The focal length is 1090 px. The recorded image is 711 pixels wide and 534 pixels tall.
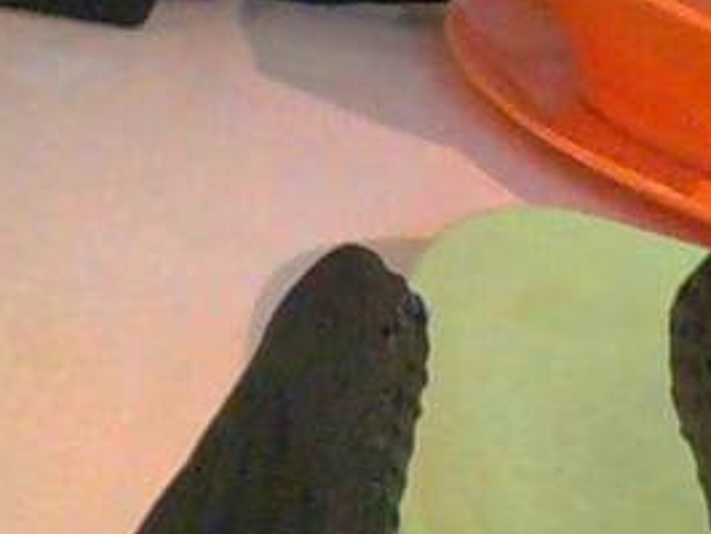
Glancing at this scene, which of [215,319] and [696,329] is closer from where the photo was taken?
[696,329]

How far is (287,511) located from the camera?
6.8cm

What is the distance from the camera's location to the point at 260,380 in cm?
8.1

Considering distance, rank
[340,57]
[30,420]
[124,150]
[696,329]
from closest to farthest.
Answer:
[696,329]
[30,420]
[124,150]
[340,57]

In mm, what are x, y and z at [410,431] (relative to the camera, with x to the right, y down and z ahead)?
(5, 14, 89)

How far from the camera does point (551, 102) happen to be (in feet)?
1.22

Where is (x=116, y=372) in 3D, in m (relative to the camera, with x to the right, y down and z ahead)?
(-0.044, 0.020, 0.208)

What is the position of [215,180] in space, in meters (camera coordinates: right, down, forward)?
(-0.036, -0.022, 0.284)

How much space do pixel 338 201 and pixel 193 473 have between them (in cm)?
21.9

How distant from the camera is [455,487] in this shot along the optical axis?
0.622ft

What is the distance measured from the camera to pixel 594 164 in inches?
12.95

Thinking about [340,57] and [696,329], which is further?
[340,57]

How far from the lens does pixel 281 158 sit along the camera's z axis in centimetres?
30.5

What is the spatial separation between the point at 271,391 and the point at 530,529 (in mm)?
116

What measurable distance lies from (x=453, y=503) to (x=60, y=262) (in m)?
0.10

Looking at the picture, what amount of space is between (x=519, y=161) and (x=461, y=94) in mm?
49

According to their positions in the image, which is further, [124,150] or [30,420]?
[124,150]

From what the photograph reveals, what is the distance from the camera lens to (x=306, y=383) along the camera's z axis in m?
0.08

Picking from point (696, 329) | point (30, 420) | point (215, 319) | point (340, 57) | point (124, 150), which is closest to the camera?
point (696, 329)

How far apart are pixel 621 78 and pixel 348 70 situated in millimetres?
93

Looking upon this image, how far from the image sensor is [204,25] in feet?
1.23

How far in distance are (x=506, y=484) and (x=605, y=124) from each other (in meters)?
0.21

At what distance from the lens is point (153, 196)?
268 mm
